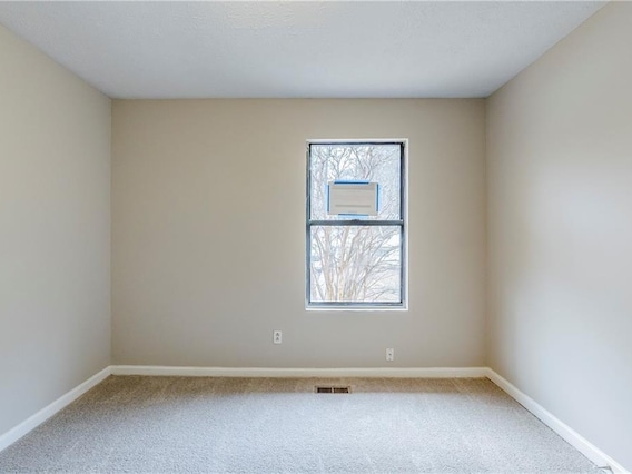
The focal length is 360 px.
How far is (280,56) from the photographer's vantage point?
2.46 m

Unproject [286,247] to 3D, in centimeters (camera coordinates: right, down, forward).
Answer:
(-27, 10, 327)

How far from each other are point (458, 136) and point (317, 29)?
5.80 feet

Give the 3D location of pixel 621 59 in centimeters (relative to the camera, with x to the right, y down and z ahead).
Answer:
(159, -93, 192)

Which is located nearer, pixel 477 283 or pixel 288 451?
pixel 288 451

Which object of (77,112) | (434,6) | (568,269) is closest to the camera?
(434,6)

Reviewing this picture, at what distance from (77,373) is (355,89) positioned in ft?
10.7

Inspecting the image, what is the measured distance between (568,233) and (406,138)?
1.52 metres

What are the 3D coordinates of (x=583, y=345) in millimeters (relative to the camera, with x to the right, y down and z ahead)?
(1600, 650, 2198)

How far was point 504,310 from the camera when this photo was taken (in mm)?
3067

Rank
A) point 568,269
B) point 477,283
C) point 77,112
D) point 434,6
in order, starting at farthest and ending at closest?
point 477,283 > point 77,112 > point 568,269 > point 434,6

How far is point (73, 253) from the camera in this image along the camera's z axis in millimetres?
2757

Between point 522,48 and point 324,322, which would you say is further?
point 324,322

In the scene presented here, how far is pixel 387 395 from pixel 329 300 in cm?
94

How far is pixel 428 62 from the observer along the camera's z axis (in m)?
2.60

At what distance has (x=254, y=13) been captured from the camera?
6.53 feet

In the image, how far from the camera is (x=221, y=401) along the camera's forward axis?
109 inches

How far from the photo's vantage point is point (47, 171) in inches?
97.2

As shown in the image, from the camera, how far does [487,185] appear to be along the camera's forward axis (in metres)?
3.29

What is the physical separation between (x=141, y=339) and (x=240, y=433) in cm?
150

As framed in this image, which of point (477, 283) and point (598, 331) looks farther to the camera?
point (477, 283)

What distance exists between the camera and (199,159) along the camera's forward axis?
3.25 m

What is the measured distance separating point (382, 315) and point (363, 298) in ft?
0.77
